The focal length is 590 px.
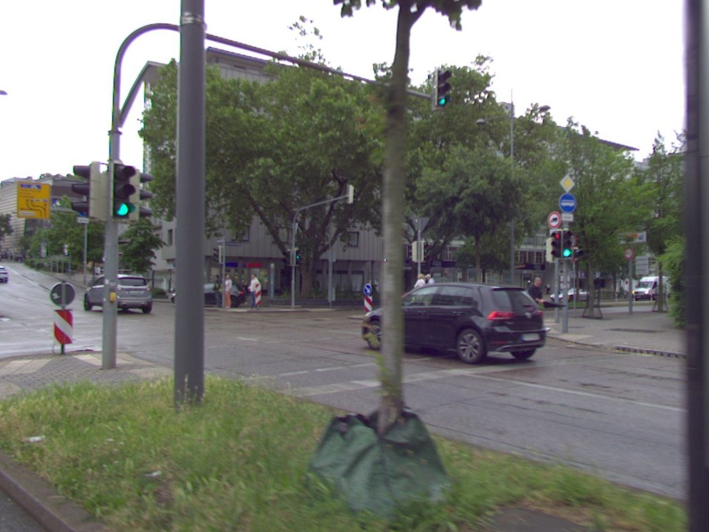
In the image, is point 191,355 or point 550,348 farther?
point 191,355

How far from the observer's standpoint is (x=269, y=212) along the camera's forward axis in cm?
4840

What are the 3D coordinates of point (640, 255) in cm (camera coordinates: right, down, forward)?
(3593, -125, 7103)

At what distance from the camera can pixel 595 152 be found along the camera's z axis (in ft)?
76.3

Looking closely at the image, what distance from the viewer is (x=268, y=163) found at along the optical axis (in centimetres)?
3245

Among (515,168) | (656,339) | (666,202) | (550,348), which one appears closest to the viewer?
(550,348)

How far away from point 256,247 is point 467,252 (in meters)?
20.9

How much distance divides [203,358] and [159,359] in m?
0.76

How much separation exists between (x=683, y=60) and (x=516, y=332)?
802 cm

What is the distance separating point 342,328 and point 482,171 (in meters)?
11.9

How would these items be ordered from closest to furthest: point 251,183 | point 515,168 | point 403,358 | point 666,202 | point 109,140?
1. point 109,140
2. point 403,358
3. point 515,168
4. point 666,202
5. point 251,183

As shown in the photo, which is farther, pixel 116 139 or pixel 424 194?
pixel 424 194

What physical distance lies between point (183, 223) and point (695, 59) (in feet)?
16.2

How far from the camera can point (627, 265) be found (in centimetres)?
7187

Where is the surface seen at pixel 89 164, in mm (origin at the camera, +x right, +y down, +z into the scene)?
(-3908, -1472, 9221)

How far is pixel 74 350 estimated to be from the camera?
11.3 m

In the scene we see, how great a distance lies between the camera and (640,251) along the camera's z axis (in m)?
72.6

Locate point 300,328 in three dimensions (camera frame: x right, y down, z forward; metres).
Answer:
(-1.65, 1.91, 18.95)

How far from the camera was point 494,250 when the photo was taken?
53251 millimetres

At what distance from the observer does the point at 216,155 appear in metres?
38.5

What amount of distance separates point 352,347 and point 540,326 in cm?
471

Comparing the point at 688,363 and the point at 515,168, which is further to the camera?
the point at 515,168

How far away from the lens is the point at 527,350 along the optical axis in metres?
9.66
